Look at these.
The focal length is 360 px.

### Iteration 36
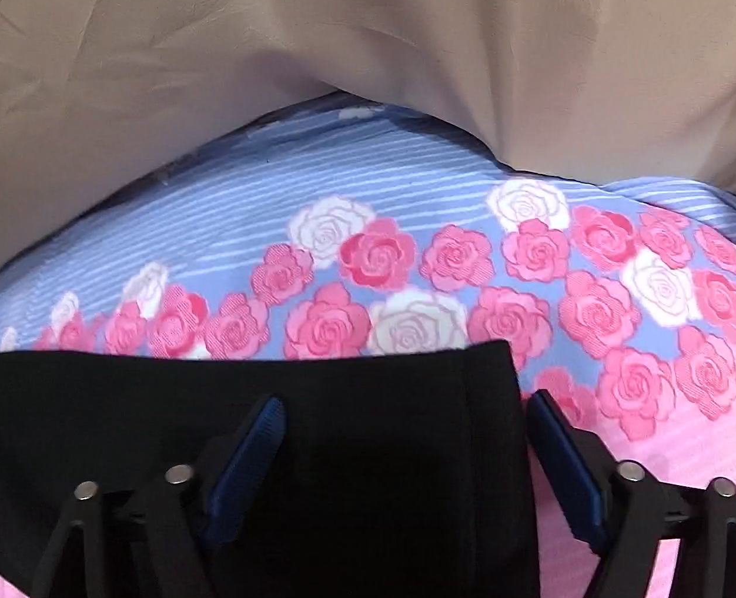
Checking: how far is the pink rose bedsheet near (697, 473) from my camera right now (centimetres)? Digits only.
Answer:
7.6
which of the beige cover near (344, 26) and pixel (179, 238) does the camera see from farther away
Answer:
pixel (179, 238)
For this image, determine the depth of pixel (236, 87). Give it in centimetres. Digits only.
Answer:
15.5

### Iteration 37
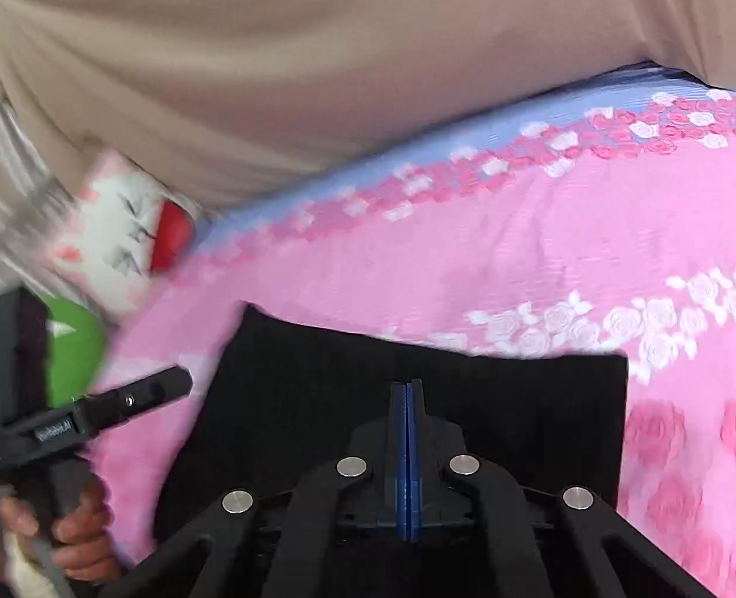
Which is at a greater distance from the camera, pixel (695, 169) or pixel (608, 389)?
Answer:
pixel (695, 169)
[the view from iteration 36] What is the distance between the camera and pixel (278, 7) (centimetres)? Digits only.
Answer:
11.2
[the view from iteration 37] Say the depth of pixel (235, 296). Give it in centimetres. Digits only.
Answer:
46.9
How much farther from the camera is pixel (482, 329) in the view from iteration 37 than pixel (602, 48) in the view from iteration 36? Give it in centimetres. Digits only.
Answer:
12.1
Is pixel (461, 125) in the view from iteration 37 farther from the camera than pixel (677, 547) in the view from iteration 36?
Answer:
Yes
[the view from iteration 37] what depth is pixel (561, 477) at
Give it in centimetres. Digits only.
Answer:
13.5
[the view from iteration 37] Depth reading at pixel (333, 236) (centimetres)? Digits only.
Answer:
43.5
